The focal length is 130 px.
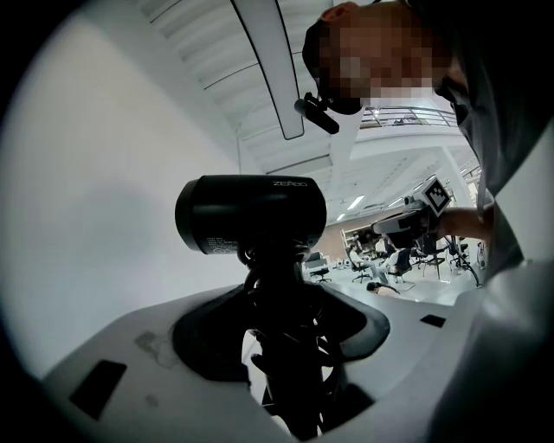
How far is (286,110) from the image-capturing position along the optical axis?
0.737 m

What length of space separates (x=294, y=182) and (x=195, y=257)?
475mm

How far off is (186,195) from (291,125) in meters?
1.059

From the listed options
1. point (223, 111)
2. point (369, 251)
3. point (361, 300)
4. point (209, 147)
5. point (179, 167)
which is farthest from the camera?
point (369, 251)

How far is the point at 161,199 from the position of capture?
1.085 feet

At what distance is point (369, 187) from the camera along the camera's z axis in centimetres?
314.2

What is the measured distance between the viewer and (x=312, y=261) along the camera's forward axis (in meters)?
3.945

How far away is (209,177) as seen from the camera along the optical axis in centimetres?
11.0

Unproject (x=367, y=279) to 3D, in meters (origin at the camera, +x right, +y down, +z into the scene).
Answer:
(2.749, 1.795, 3.354)

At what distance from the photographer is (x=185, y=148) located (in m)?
0.459

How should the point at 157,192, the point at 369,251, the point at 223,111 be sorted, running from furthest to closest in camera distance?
the point at 369,251, the point at 223,111, the point at 157,192

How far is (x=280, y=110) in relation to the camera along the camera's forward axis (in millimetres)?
731

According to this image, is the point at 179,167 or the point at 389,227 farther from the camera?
the point at 179,167

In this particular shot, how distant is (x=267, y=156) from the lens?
1.564 meters

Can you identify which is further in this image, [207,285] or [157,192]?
[207,285]

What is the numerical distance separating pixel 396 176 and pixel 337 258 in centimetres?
405.4

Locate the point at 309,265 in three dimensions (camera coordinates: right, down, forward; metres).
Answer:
(1.004, 1.385, 3.957)

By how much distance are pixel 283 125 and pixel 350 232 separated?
19.026 feet

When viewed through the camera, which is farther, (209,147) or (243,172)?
(243,172)

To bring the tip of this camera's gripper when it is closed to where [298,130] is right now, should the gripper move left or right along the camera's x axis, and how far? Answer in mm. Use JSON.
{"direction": "right", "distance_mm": 157}

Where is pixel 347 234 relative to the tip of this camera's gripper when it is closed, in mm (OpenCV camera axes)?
(3174, 519, 5424)

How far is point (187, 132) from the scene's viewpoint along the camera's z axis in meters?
0.471

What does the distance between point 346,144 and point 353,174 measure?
1.164m

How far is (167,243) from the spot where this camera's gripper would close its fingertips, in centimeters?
40.7

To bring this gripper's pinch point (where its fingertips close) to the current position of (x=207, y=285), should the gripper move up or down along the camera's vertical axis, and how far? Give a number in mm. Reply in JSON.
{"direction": "down", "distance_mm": 197}

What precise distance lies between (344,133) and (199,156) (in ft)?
5.095

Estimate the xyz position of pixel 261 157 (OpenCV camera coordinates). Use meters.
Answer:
(-0.201, -0.822, 1.556)
